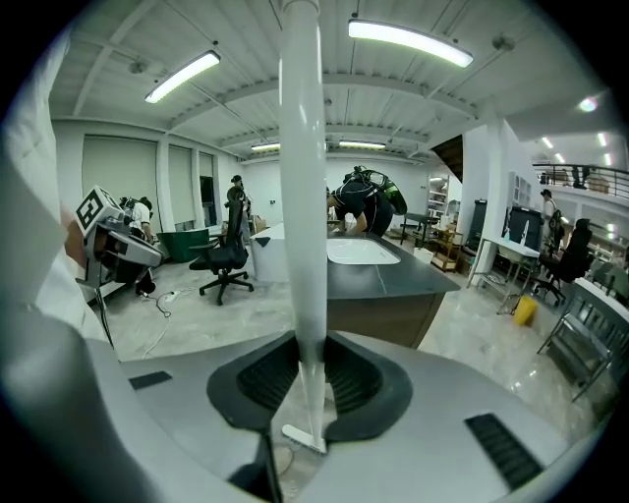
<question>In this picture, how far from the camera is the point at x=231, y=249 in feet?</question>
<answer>4.4</answer>
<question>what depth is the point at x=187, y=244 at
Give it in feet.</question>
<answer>7.8</answer>
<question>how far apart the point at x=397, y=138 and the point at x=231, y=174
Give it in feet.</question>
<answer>15.2</answer>
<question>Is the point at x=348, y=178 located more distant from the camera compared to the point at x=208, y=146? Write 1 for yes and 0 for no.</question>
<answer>0</answer>
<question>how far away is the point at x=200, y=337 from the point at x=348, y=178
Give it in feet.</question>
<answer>6.4</answer>
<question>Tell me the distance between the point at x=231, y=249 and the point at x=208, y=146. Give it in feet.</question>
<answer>11.9</answer>
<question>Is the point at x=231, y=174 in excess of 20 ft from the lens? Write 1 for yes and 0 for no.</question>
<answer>0</answer>
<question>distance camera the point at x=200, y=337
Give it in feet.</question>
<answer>3.2</answer>
